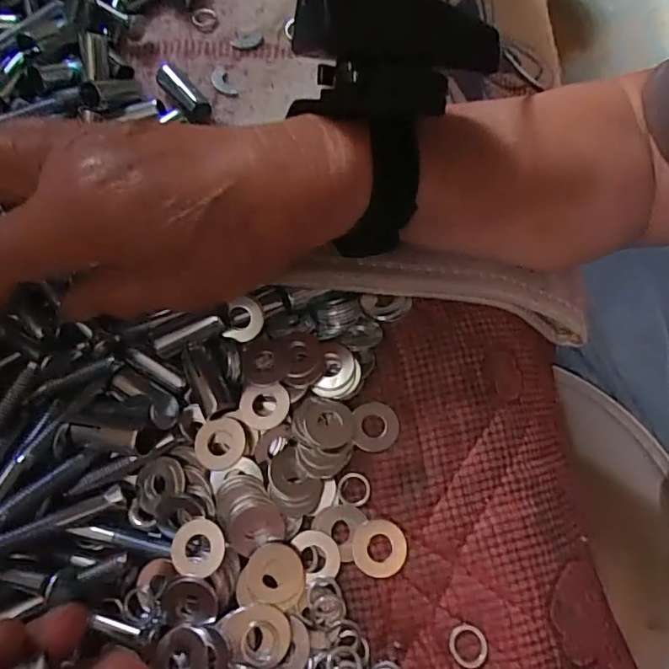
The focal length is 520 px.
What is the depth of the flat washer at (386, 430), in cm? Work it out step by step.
Endpoints: (376, 401), (376, 452)
Actual size ≈ 2.2 cm
Size in pixels = 452 − 401 = 51 px
Distance = focal length × actual size / size in pixels = 520 × 2.2 / 51 = 22.4 cm
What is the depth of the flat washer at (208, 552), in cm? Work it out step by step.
Endpoints: (199, 517), (199, 578)
Actual size ≈ 2.4 cm
Size in pixels = 578 − 517 = 61 px
Distance = focal length × actual size / size in pixels = 520 × 2.4 / 61 = 20.5 cm
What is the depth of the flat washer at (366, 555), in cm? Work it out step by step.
Endpoints: (379, 519), (379, 579)
Actual size ≈ 2.4 cm
Size in pixels = 579 − 519 = 60 px
Distance = focal length × actual size / size in pixels = 520 × 2.4 / 60 = 20.8 cm
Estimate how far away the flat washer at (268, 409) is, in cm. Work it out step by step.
Endpoints: (238, 407), (290, 407)
Actual size ≈ 2.2 cm
Size in pixels = 290 − 238 = 52 px
Distance = focal length × actual size / size in pixels = 520 × 2.2 / 52 = 22.0 cm
